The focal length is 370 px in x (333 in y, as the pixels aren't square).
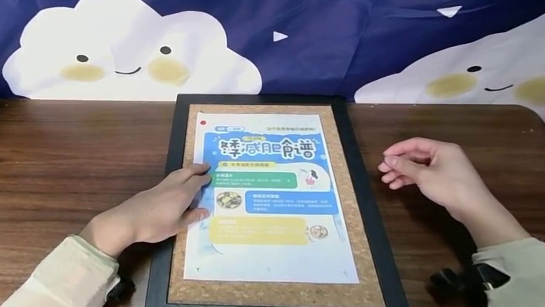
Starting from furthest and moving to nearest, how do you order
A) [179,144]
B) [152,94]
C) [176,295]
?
[152,94], [179,144], [176,295]

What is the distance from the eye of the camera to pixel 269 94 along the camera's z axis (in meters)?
0.675

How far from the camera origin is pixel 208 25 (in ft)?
1.796

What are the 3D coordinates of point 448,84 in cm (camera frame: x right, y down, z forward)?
(29.9, -13.3, 66.9)

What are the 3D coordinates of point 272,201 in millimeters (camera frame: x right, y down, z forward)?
(-1, 75, 547)

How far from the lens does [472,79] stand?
25.92 inches

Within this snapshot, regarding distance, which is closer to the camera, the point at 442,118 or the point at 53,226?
the point at 53,226

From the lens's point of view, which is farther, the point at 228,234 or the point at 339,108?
the point at 339,108

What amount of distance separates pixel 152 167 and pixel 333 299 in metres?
0.321

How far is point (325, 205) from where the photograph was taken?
0.552 metres

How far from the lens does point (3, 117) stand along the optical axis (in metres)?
0.626

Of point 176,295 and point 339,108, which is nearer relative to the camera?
point 176,295

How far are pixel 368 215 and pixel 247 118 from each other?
0.255m

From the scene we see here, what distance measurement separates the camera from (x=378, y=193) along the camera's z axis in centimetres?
57.8

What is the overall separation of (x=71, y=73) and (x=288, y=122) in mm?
389

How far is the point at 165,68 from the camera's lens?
617 mm

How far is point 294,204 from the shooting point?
54.8 centimetres

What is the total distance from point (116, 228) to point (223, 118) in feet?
0.983

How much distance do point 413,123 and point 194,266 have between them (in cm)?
47.7

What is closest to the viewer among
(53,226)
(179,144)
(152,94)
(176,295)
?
(176,295)

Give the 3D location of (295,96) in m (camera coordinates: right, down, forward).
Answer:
(0.042, -0.117, 0.678)

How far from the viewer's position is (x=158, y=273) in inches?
18.41

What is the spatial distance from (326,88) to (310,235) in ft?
0.941
